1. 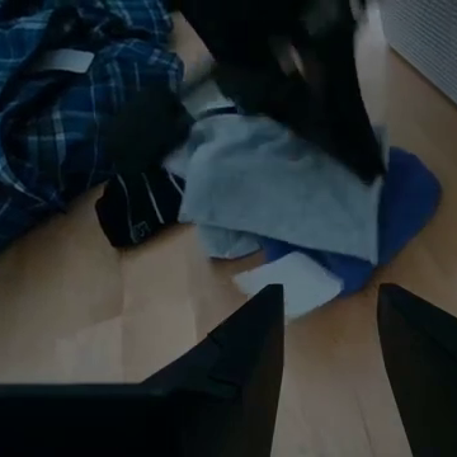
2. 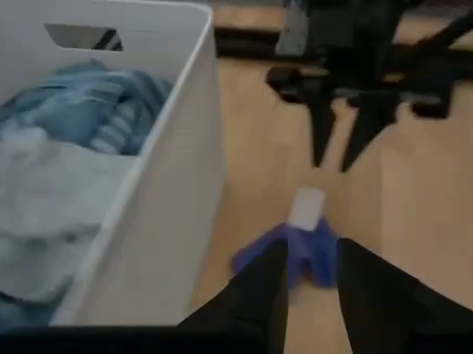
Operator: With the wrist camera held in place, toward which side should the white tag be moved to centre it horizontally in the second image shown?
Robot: left
